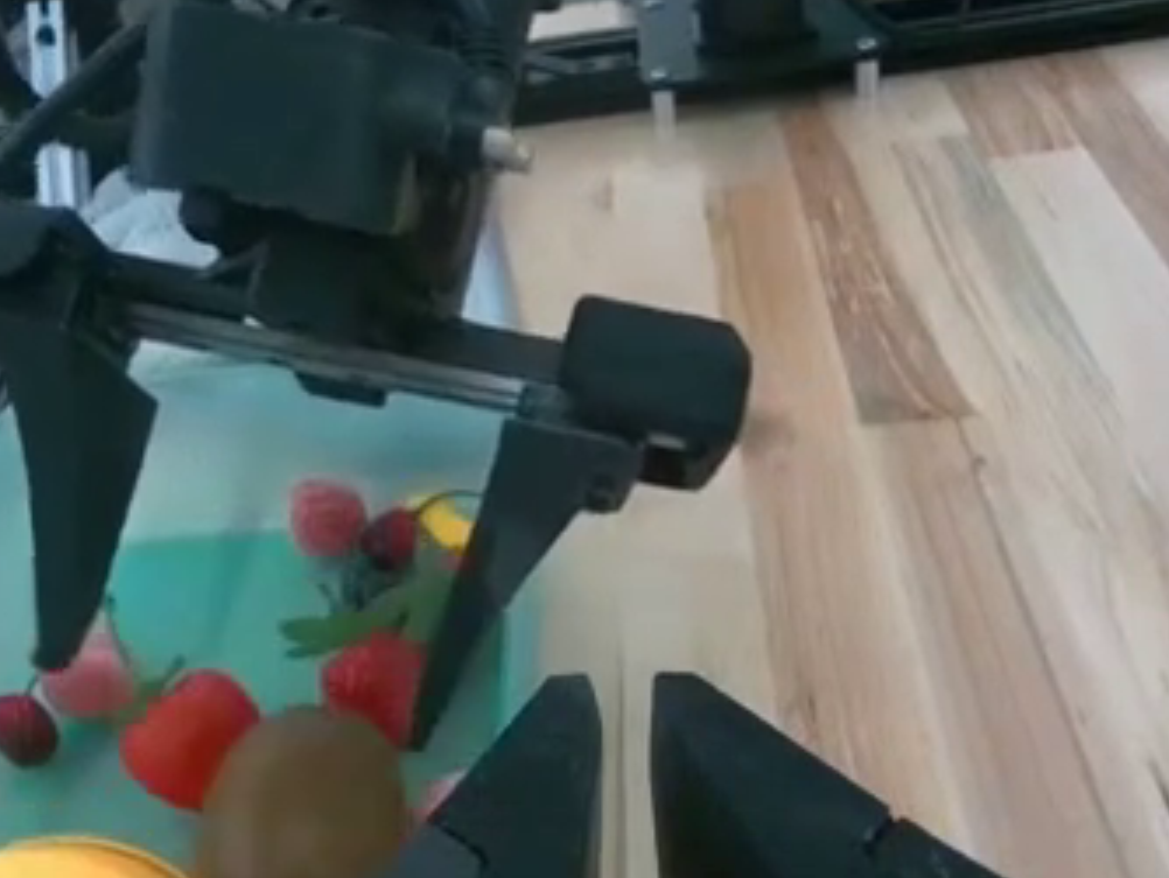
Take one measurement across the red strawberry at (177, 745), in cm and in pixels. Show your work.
Actual size ≈ 3.8 cm
Edge pixels: (147, 790), (224, 677)
Size in pixels = √((224 − 147)² + (790 − 677)²) = 137 px
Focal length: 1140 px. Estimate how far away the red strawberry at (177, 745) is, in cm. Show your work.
Depth = focal length × actual size ÷ size in pixels = 1140 × 3.8 ÷ 137 = 31.6 cm
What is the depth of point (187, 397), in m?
0.413
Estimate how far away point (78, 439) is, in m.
0.248
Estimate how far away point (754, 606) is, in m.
0.358
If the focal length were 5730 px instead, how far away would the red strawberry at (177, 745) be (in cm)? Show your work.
Depth = focal length × actual size ÷ size in pixels = 5730 × 3.8 ÷ 137 = 158.9 cm
